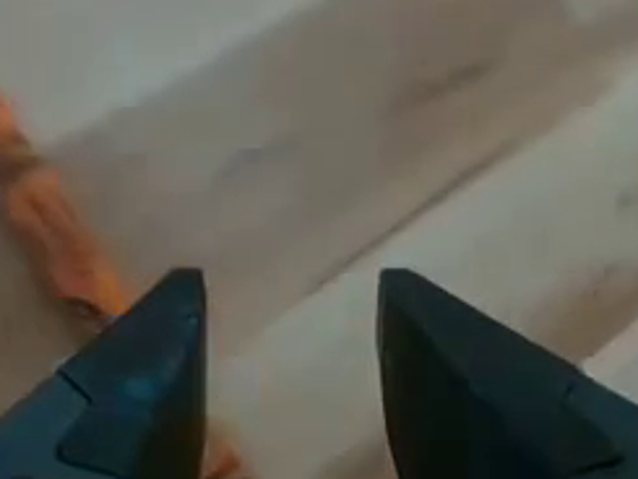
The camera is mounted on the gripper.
I want to know how far the spot at x=634, y=433 is from the orange-red crayon at x=37, y=199. Roughly is fine. Write numbers in words. Nine centimetres
How far do you reckon the spot at x=11, y=357 is from the spot at x=48, y=295? Roughly is fine. Write numbers in words. One centimetre
The orange-red crayon at x=37, y=199 — depth? Roughly is fine. Write numbers in words. Thirteen centimetres
State how much farther from the camera the spot at x=48, y=295 is than the spot at x=634, y=433. Roughly is fine. Write numbers in words. Six centimetres
Depth reading at the spot at x=11, y=357? Roughly is fine. Write numbers in words. Thirteen centimetres
I need to know which of the spot at x=584, y=121 and the spot at x=490, y=391 is farther from the camera. The spot at x=584, y=121
I'd like to know which is nearer the camera: the spot at x=415, y=368 or the spot at x=576, y=131. The spot at x=415, y=368
